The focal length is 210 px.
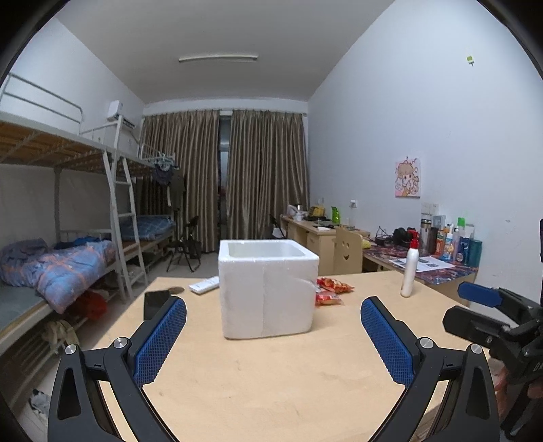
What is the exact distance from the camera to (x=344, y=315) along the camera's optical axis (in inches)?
18.10

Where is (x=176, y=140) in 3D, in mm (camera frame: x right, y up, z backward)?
(-1822, 1799, -3348)

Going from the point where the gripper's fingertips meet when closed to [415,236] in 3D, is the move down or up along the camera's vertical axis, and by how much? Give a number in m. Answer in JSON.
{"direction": "up", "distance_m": 0.034}

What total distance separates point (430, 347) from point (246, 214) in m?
3.749

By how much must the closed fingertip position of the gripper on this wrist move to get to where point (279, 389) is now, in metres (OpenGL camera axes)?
(0.010, -0.186, -0.112)

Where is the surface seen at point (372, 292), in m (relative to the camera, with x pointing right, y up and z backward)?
(0.311, -0.173, -0.583)

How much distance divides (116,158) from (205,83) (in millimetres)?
2424

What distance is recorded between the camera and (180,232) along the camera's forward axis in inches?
142.09

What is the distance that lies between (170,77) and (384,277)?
3.943 meters

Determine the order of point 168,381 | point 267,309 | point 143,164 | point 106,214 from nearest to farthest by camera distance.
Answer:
point 168,381 < point 267,309 < point 143,164 < point 106,214

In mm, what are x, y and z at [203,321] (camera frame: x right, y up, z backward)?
(-152, -186, -415)

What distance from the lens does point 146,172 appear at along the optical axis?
2752mm

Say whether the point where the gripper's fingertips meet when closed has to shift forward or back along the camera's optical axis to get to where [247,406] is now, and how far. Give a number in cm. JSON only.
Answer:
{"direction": "forward", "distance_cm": 7.8}

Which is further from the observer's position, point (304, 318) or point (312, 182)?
point (312, 182)

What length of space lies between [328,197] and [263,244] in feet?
8.821

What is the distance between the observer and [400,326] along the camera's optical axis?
0.243 feet

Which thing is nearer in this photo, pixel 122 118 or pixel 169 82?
pixel 122 118

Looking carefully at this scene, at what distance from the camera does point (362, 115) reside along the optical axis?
1.888 metres

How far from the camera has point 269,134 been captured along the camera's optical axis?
360.4 cm

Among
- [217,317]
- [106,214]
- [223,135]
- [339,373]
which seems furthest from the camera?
[223,135]

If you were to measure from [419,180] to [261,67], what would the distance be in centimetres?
284.8

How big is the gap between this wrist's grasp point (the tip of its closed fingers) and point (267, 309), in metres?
0.250

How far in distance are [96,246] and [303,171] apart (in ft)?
11.551

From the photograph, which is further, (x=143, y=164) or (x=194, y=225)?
(x=194, y=225)

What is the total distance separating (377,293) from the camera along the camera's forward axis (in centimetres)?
57.3

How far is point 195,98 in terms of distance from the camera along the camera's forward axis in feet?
10.799

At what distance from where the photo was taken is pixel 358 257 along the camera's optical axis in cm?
109.9
